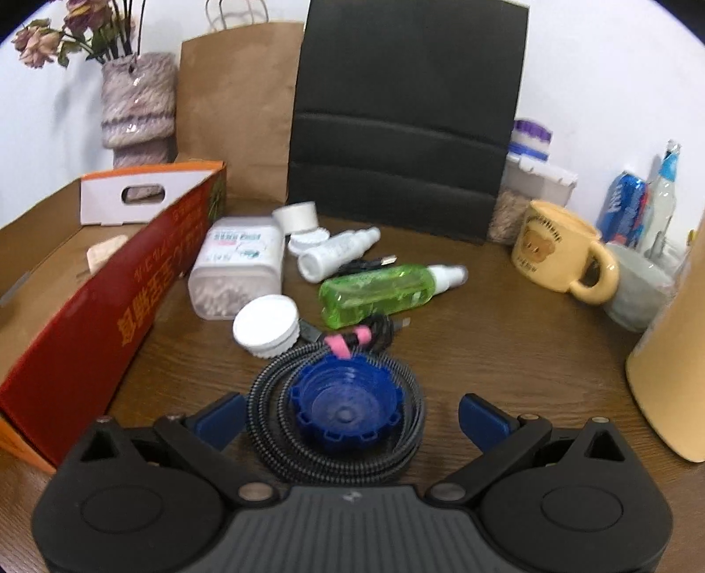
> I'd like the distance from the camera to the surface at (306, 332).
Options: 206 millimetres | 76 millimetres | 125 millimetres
206 millimetres
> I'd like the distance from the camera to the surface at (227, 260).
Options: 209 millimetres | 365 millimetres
209 millimetres
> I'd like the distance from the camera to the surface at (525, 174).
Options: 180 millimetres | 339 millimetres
339 millimetres
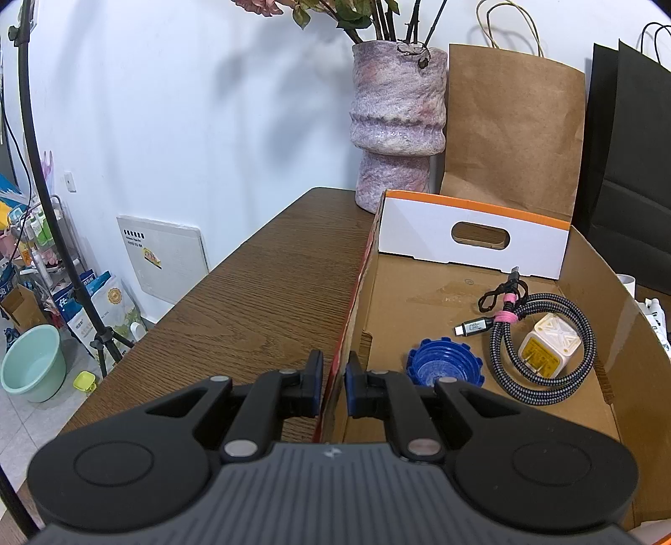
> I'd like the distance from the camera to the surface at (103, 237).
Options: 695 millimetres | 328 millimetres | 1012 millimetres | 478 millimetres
1012 millimetres
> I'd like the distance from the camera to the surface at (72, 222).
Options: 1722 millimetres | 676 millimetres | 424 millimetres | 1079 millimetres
1079 millimetres
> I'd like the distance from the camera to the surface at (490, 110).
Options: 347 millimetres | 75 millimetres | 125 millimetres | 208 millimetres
347 millimetres
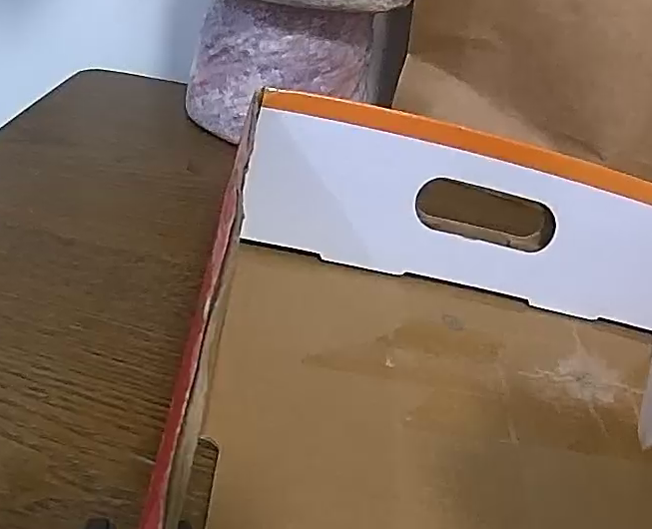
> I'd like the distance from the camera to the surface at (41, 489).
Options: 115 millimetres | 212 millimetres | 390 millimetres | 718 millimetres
212 millimetres
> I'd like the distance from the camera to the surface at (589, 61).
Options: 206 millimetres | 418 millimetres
418 millimetres
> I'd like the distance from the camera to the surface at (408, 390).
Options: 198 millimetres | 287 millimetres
287 millimetres
